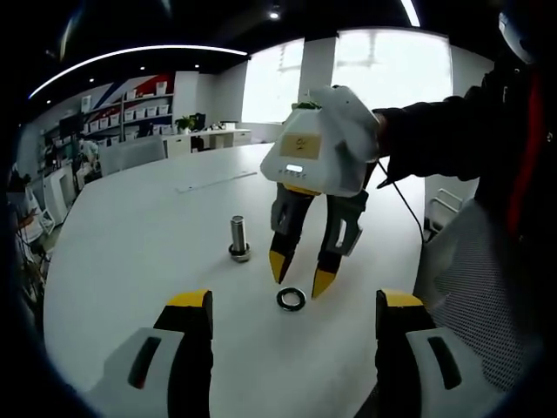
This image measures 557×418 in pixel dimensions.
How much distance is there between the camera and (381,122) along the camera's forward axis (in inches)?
6.66

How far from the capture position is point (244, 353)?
14.0 cm

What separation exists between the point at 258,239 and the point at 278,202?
0.14 m

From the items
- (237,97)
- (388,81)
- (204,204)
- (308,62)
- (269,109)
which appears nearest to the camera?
(204,204)

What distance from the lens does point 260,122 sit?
3.72m

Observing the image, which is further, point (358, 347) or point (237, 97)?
point (237, 97)

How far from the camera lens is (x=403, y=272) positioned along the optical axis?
26.1 centimetres

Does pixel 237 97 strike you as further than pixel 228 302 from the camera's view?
Yes

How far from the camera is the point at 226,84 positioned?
4.09 m

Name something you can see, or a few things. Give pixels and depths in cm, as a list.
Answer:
- bolt [239,238]: 24.7 cm

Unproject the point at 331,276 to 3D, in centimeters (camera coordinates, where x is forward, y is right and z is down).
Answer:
(17.9, 4.3, 6.5)

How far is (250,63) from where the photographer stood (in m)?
3.42

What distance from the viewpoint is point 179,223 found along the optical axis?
32.7 centimetres

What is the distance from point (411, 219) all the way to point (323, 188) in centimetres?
47.9

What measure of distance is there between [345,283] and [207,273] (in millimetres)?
194

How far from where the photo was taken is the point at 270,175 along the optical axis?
11.7cm

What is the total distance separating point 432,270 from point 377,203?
11.99 inches

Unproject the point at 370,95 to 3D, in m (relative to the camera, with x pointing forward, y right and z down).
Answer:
(2.142, 1.203, -1.753)
